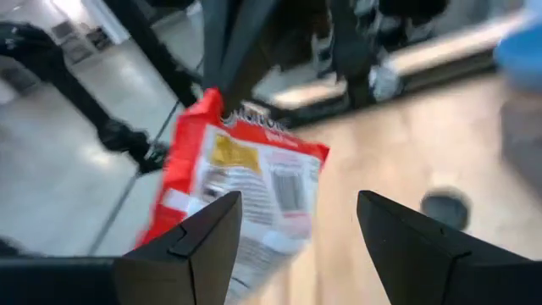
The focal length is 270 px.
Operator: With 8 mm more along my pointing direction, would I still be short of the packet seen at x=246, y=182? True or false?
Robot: True
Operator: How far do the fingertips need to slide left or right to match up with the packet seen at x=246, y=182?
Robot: Left: 2.3 cm
